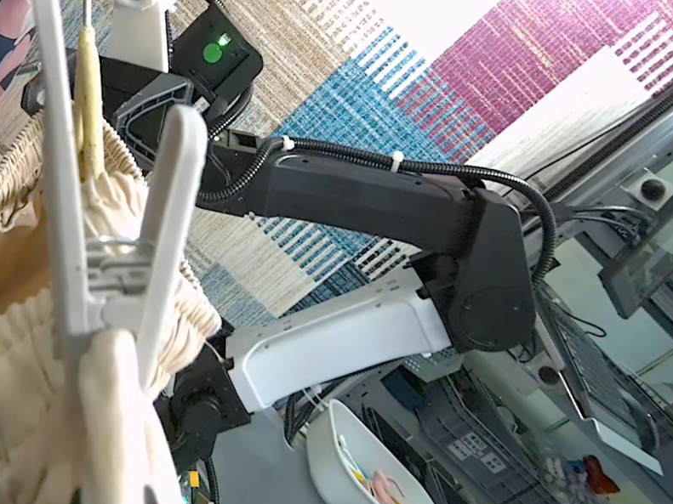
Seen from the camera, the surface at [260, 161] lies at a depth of 0.46 m.
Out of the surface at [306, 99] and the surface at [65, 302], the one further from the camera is the surface at [306, 99].
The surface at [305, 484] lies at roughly 0.85 m from the camera.
